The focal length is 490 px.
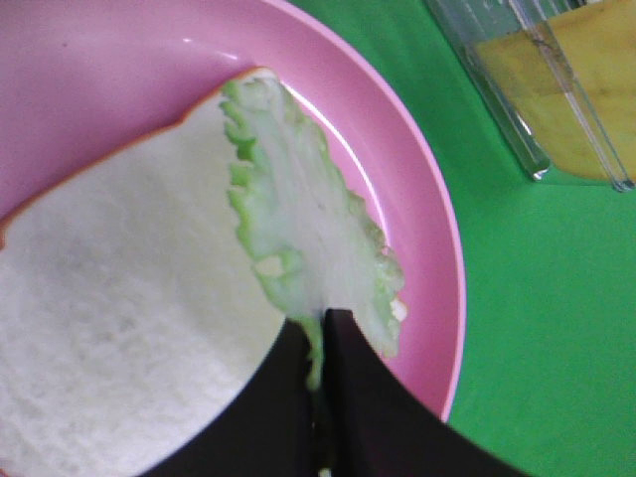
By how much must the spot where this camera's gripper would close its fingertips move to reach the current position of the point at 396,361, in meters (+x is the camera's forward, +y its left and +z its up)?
(0.077, -0.032, -0.026)

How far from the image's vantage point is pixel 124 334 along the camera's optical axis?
0.464ft

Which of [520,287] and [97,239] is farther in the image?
[520,287]

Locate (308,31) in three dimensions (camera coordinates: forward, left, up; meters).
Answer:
(0.166, 0.003, 0.062)

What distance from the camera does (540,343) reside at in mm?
254

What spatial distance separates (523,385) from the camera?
248 mm

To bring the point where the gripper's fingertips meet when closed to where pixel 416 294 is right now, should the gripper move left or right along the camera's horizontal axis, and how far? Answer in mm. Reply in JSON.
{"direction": "right", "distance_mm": 41}

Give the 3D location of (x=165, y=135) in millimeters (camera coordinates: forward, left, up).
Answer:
(148, 45, 24)

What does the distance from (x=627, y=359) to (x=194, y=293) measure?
0.866 feet

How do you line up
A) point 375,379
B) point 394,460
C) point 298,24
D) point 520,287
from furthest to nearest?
point 520,287, point 298,24, point 375,379, point 394,460

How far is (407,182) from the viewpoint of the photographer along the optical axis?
19.2 centimetres

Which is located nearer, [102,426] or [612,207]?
[102,426]

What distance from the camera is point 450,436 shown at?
2.69 inches

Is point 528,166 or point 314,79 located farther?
point 528,166

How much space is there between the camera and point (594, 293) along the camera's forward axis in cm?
27.5

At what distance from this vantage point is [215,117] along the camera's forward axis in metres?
0.155

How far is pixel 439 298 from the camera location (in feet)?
0.634

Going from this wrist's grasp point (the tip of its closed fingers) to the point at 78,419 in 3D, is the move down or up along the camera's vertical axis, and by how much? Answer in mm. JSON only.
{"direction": "down", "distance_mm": 25}

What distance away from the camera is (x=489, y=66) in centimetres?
22.6

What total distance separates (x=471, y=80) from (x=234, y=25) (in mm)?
125

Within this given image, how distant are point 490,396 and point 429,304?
77 millimetres

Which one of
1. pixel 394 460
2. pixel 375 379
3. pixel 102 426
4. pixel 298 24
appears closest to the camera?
pixel 394 460

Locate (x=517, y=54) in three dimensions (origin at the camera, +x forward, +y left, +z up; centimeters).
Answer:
(20.6, -8.4, 6.8)

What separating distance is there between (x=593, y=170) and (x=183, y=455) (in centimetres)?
21.3

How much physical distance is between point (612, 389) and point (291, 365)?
266mm

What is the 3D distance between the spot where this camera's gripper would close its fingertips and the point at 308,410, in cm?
3.8

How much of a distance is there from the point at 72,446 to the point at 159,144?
8.8 centimetres
